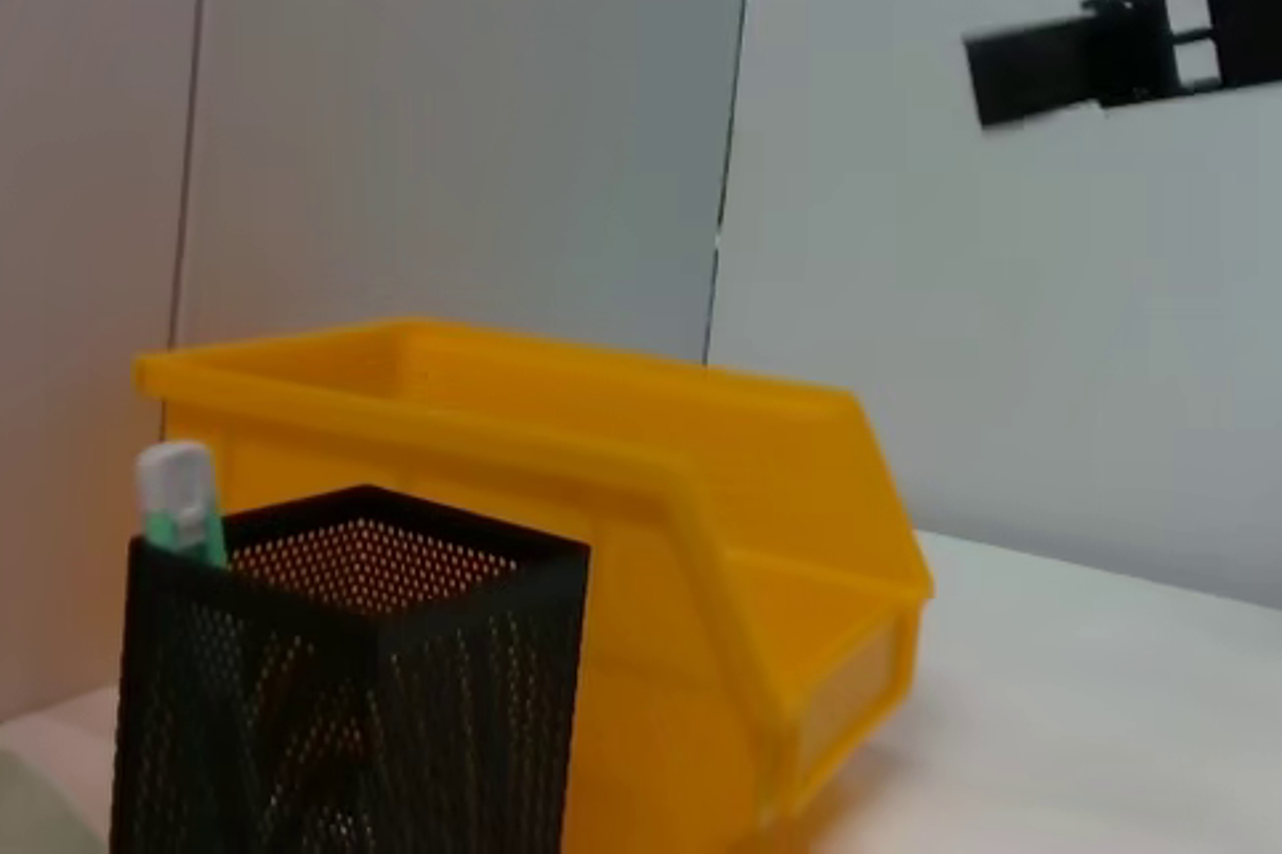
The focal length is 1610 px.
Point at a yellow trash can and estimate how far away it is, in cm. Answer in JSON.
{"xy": [623, 458], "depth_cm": 42.8}
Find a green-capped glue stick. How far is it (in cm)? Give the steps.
Pixel: (174, 493)
Endpoints: (170, 441), (185, 555)
Size in the image = √((185 − 170)² + (555 − 441)²) = 115 px
Physical size ≈ 2.5 cm
Distance = focal length × physical size ÷ size in the image = 1610 × 2.5 ÷ 115 = 35.0 cm
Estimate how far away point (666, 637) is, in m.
0.433
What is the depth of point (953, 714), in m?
0.597
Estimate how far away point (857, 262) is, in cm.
89.2
